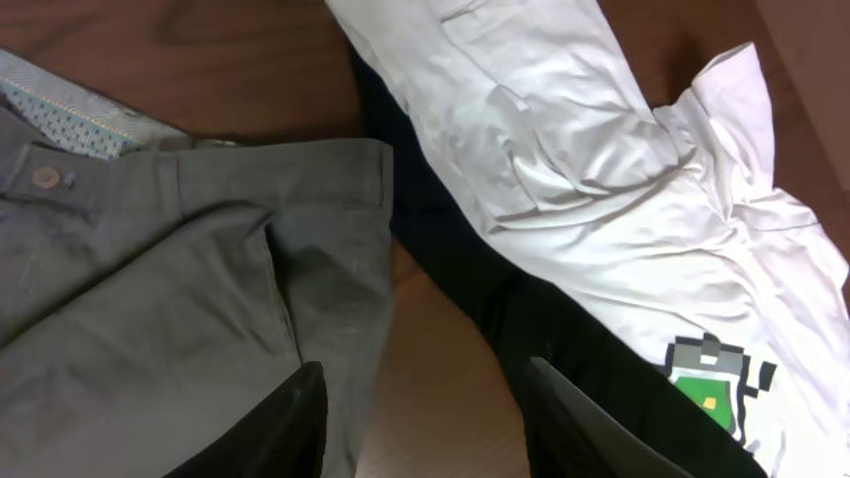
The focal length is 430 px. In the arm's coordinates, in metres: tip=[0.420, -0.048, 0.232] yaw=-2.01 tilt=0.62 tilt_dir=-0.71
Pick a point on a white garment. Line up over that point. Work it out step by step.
White garment: at (571, 173)
Spot straight below the gripper: (362, 335)
Gap right in the image ≈ 0.160 m
Gap up in the image ≈ 0.127 m
Image right, in the arm's axes = (cos(yaw), sin(yaw)) = (cos(-2.01), sin(-2.01)) = (-0.425, -0.905)
Image up, in the arm's axes = (-sin(yaw), cos(yaw)) = (0.905, -0.425)
Move = gap right × image right + gap up × image up = 0.160 × (-0.425, -0.905) + 0.127 × (0.905, -0.425) = (0.047, -0.199) m
Goal = tip + move = (0.420, -0.048) + (0.047, -0.199) = (0.467, -0.247) m
Length of the move = √(0.047² + (-0.199)²) = 0.204 m
Lined up before moving (within 0.02 m)? 0.204 ≥ 0.02, so no
